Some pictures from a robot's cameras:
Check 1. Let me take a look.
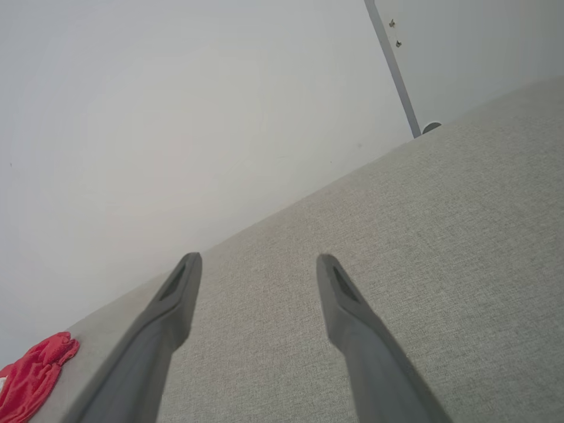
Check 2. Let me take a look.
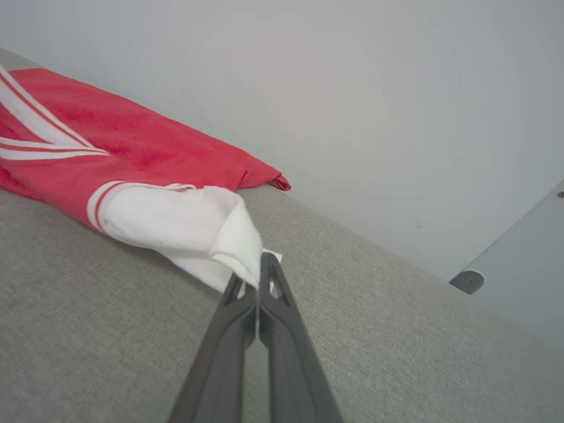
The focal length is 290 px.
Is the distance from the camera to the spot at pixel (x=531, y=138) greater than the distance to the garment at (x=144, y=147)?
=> yes
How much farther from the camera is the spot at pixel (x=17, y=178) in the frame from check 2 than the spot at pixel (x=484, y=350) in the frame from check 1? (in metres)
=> 0.028 metres
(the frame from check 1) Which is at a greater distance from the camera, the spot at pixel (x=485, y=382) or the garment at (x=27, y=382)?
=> the garment at (x=27, y=382)
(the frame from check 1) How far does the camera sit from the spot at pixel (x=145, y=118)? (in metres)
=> 0.559 metres
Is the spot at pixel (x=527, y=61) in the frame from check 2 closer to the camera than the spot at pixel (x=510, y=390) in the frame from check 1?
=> no
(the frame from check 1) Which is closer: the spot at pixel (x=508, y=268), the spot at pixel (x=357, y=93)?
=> the spot at pixel (x=508, y=268)
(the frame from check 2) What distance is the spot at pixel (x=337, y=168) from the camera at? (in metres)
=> 0.485 metres
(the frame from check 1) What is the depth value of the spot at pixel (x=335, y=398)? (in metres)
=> 0.181 metres
